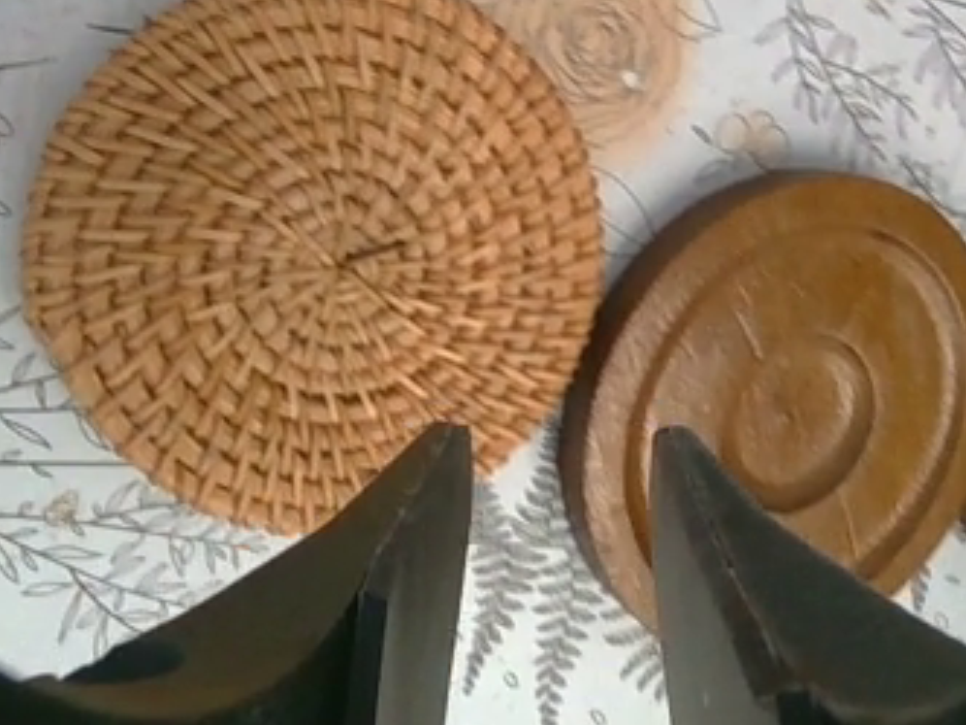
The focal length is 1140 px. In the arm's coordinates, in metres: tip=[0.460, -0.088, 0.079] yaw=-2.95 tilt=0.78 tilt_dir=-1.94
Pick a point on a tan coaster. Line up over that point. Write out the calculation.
Tan coaster: pixel (309, 286)
Where the gripper would land: (401, 337)
Gap right in the image: about -0.016 m
Gap up in the image: about 0.011 m
Image right, in the arm's axes = (cos(yaw), sin(yaw)) = (cos(-2.95), sin(-2.95)) = (-0.982, -0.190)
Image up, in the arm's axes = (-sin(yaw), cos(yaw)) = (0.190, -0.982)
Move = gap right * image right + gap up * image up = -0.016 * (-0.982, -0.190) + 0.011 * (0.190, -0.982) = (0.018, -0.008) m
Target = tip + move = (0.460, -0.088) + (0.018, -0.008) = (0.478, -0.096) m
Distance to move = sqrt(0.018^2 + (-0.008)^2) = 0.01970 m
Lined up before moving (within 0.02 m)? 0.01970 < 0.02, so yes
